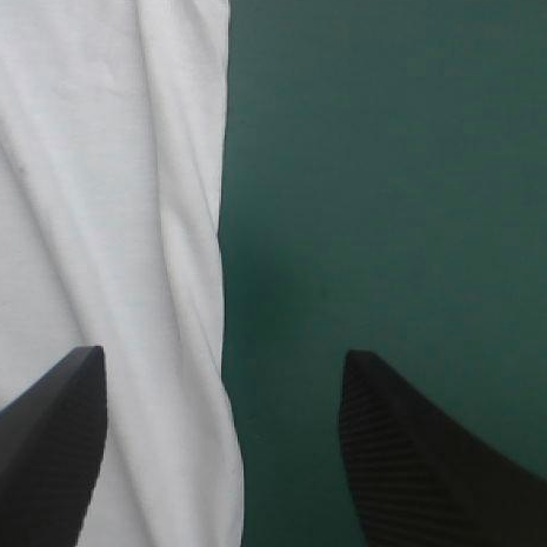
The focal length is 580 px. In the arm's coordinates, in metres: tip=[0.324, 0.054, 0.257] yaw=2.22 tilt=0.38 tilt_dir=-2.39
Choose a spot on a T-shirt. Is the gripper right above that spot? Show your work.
T-shirt: at (20, 194)
Spot straight below the gripper: (232, 307)
Gap right in the picture ≈ -0.109 m
Gap up in the picture ≈ 0.055 m
Picture right, in the arm's axes = (cos(yaw), sin(yaw)) = (cos(2.22), sin(2.22)) = (-0.605, 0.797)
Picture up, in the arm's axes = (-sin(yaw), cos(yaw)) = (-0.797, -0.605)
Move = gap right × picture right + gap up × picture up = -0.109 × (-0.605, 0.797) + 0.055 × (-0.797, -0.605) = (0.022, -0.120) m
New position = tip + move = (0.324, 0.054) + (0.022, -0.120) = (0.346, -0.066) m
Distance to move = √(0.022² + (-0.120)²) = 0.122 m
Lined up (within 0.02 m)? 0.122 ≥ 0.02, so no
